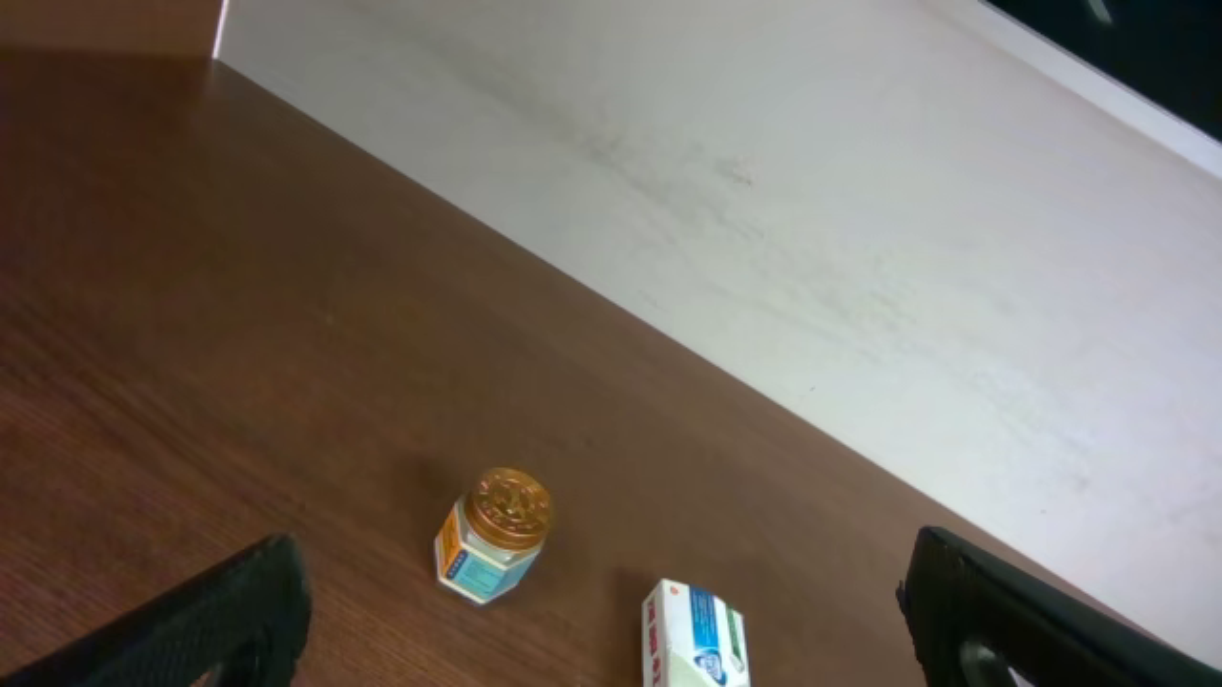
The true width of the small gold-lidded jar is 4.3 centimetres.
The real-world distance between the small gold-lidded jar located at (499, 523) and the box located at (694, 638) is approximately 11.1 centimetres.
